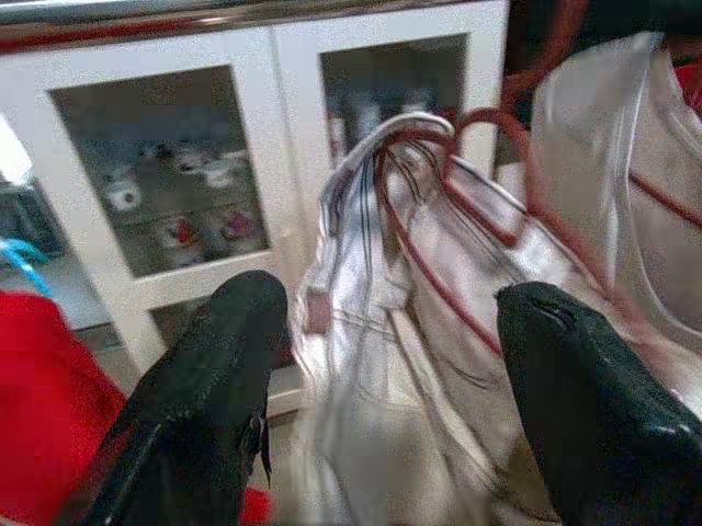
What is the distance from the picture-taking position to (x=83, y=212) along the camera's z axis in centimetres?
68.6

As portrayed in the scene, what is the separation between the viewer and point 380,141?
0.940 ft

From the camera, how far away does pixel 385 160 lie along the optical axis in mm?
294

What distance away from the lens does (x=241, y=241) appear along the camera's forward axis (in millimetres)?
872

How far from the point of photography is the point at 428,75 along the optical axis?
2.443ft

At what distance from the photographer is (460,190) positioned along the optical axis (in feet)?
0.869

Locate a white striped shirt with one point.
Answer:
(373, 362)

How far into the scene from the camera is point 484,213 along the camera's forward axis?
26.3 centimetres

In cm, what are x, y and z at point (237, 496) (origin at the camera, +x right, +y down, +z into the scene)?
(-2.0, 3.9, 7.4)

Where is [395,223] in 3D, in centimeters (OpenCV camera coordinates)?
(2.7, -2.7, 29.5)

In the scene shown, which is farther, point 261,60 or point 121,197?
point 121,197

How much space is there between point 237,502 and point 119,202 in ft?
2.731

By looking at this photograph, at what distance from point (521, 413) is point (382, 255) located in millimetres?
219

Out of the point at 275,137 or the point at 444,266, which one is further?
the point at 275,137

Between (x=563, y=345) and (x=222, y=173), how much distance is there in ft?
2.720

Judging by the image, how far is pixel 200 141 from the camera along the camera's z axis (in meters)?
0.789

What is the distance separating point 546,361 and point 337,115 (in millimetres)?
764

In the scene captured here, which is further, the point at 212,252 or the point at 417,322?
the point at 212,252
